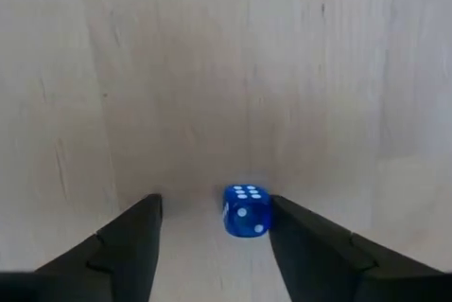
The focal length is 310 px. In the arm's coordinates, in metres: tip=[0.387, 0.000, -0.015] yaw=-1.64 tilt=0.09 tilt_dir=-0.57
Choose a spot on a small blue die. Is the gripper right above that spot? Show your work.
Small blue die: at (247, 211)
Spot straight below the gripper: (218, 208)
Error right in the image ≈ 0.007 m
Error up in the image ≈ 0.006 m
Image right, in the arm's axes = (cos(yaw), sin(yaw)) = (cos(-1.64), sin(-1.64)) = (-0.069, -0.998)
Image up, in the arm's axes = (-sin(yaw), cos(yaw)) = (0.998, -0.069)
Move = error right · image right + error up · image up = 0.007 · (-0.069, -0.998) + 0.006 · (0.998, -0.069) = (0.006, -0.007) m
Goal = tip + move = (0.387, 0.000) + (0.006, -0.007) = (0.393, -0.007) m
Length of the move = √(0.006² + (-0.007)²) = 0.009 m
Lined up (within 0.02 m)? 0.009 < 0.02, so yes
